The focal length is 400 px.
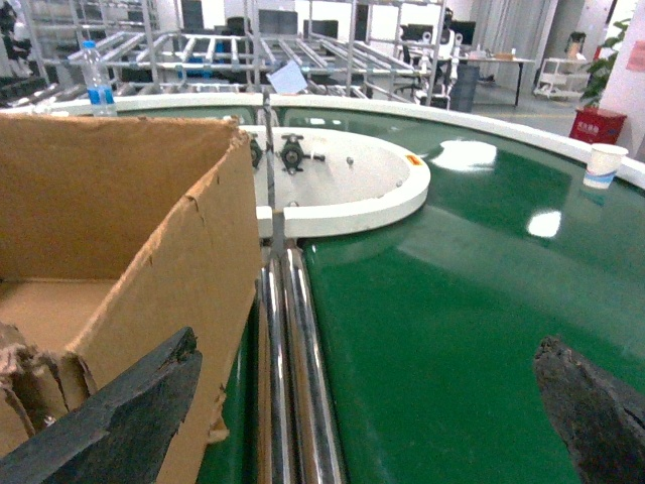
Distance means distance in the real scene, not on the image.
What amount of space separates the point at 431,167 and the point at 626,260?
46.9 cm

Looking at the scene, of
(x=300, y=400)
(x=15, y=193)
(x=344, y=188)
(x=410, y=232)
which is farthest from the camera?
(x=344, y=188)

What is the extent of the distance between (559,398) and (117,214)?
17.67 inches

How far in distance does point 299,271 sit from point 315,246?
7.1 cm

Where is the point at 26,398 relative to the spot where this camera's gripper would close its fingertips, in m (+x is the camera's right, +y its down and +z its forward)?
(-0.102, 0.023, 0.022)

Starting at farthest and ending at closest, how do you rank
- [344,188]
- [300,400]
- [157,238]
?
1. [344,188]
2. [300,400]
3. [157,238]

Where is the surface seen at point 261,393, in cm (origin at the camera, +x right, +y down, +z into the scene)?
(-6.4, 13.5, 37.8)

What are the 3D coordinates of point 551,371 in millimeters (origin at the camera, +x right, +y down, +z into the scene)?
(52, 29, 94)

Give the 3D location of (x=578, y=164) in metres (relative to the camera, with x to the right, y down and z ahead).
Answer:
(0.665, -0.229, 1.067)

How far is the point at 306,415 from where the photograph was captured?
35.9 cm

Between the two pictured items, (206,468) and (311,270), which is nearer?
(206,468)

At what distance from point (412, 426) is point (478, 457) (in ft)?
0.184

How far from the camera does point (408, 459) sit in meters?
0.321

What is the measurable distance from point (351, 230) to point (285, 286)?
0.534ft

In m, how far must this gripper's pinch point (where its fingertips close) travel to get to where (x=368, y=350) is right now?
0.338

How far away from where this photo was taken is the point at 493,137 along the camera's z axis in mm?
1304

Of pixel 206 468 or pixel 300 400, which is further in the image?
pixel 300 400

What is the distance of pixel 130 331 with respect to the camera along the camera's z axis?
16.7cm

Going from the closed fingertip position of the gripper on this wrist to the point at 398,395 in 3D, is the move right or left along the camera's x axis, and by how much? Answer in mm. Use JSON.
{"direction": "right", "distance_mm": 55}

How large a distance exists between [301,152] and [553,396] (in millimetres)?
1046

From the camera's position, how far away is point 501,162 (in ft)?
3.429

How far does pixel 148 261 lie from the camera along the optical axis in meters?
0.184

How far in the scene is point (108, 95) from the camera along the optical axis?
115.6cm

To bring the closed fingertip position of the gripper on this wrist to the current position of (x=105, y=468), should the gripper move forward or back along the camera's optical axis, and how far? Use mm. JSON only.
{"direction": "back", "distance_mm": 35}

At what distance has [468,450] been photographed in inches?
12.99

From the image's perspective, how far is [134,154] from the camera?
401 mm

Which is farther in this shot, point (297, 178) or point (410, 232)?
point (297, 178)
